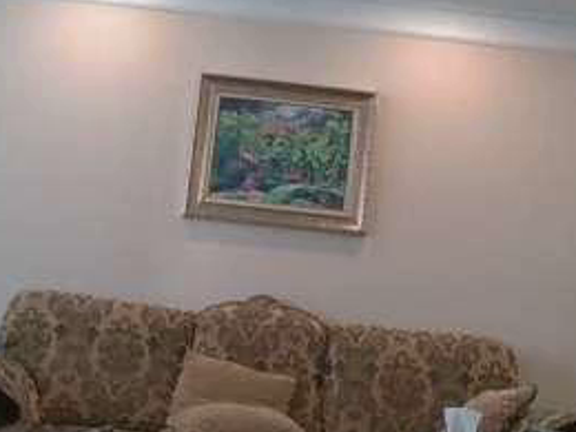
Query: Say whether the point at 393,100 sits closer to the lens than the point at 247,368 does. Reply YES or NO.
Result: NO
Query: In this picture, how far from the camera is the point at 300,384?
Result: The camera is 3.37 m from the point at 300,384.
Query: Would you say the point at 526,244 lies more than 2 m from where the camera is? Reply YES or NO.
Result: YES
Query: Based on this photo, what's the distance between the point at 526,244 and the point at 300,384?
Result: approx 1.23 m
Query: Depth reading at the point at 364,278?
Result: It's roughly 3.78 m from the lens.
